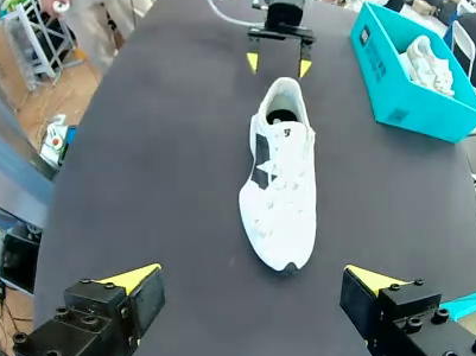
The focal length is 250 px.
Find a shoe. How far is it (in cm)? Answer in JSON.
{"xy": [277, 198], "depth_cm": 33.1}
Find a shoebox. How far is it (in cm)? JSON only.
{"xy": [404, 103], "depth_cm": 44.2}
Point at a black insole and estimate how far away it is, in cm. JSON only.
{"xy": [281, 113], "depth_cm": 40.8}
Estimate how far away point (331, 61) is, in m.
0.583
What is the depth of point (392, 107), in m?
0.460
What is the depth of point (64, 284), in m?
0.301
